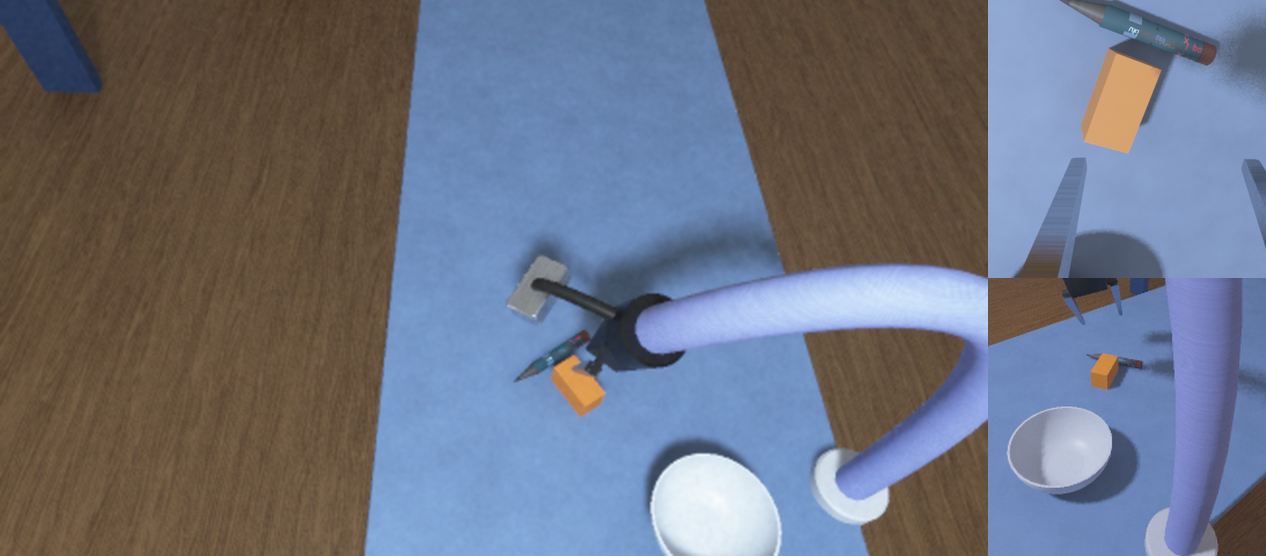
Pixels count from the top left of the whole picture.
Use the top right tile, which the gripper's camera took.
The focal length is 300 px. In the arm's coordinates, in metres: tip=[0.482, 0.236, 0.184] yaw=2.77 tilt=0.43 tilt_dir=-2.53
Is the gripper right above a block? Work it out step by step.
Block: pixel (1118, 101)
Going straight down, the gripper lands at: (1121, 101)
Gap right in the picture ≈ -0.001 m
Gap up in the picture ≈ 0.000 m
Picture right, in the arm's axes = (cos(yaw), sin(yaw)) = (cos(2.77), sin(2.77)) = (-0.932, 0.363)
Picture up, in the arm's axes = (-sin(yaw), cos(yaw)) = (-0.363, -0.932)
Move = gap right × picture right + gap up × picture up = -0.001 × (-0.932, 0.363) + 0.000 × (-0.363, -0.932) = (0.001, 0.000) m
New position = tip + move = (0.482, 0.236) + (0.001, 0.000) = (0.483, 0.236) m
Distance to move = √(0.001² + 0.000²) = 0.001 m
Lined up (within 0.02 m)? 0.001 < 0.02, so yes
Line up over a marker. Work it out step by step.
Marker: pixel (1144, 31)
Going straight down, the gripper lands at: (1121, 101)
Gap right in the picture ≈ 0.022 m
Gap up in the picture ≈ 0.047 m
Picture right, in the arm's axes = (cos(yaw), sin(yaw)) = (cos(2.77), sin(2.77)) = (-0.932, 0.363)
Picture up, in the arm's axes = (-sin(yaw), cos(yaw)) = (-0.363, -0.932)
Move = gap right × picture right + gap up × picture up = 0.022 × (-0.932, 0.363) + 0.047 × (-0.363, -0.932) = (-0.038, -0.036) m
New position = tip + move = (0.482, 0.236) + (-0.038, -0.036) = (0.444, 0.200) m
Distance to move = √((-0.038)² + (-0.036)²) = 0.052 m
Already lined up (within 0.02 m)? 0.052 ≥ 0.02, so no
